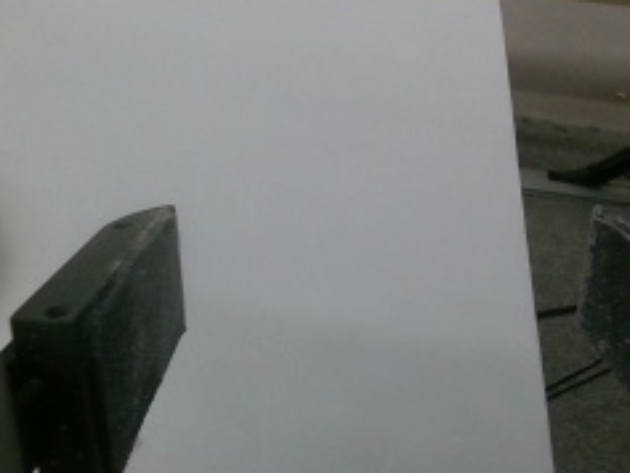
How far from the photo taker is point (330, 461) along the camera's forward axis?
131mm

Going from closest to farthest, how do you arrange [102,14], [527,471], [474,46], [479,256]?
1. [527,471]
2. [479,256]
3. [474,46]
4. [102,14]

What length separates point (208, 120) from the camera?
246 mm

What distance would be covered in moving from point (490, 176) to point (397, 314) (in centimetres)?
7.7

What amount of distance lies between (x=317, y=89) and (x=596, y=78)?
1180 millimetres

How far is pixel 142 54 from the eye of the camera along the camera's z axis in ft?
0.980

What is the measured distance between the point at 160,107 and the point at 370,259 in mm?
131

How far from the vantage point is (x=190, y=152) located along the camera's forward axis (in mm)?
227

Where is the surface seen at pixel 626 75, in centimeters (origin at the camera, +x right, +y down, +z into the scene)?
(68.7, -35.5, 123.4)

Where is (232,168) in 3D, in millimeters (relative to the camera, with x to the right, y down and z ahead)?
(-31, -26, 218)

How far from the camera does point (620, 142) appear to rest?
1040 millimetres

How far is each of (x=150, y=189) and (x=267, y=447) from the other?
110mm

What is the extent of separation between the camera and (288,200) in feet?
0.663

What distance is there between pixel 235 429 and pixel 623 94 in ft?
4.193

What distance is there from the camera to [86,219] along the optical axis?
197mm

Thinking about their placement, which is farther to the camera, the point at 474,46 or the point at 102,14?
the point at 102,14

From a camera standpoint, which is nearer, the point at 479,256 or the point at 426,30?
the point at 479,256

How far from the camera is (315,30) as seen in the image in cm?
31.7

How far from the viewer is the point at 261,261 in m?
0.180

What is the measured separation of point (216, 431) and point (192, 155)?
0.390 feet

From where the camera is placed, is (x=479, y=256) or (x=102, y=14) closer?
(x=479, y=256)

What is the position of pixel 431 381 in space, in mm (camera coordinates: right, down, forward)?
(30, 36, 146)

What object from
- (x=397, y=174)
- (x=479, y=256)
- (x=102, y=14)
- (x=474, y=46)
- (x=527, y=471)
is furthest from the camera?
(x=102, y=14)
